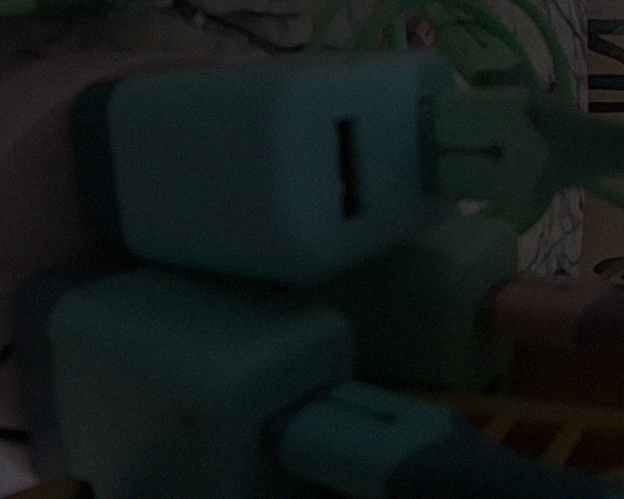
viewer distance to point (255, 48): 203 mm
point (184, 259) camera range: 96 mm
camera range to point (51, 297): 97 mm
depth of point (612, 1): 673 mm
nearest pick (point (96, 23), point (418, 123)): point (418, 123)
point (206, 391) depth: 78 mm
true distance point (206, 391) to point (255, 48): 143 mm
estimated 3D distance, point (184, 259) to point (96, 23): 81 mm
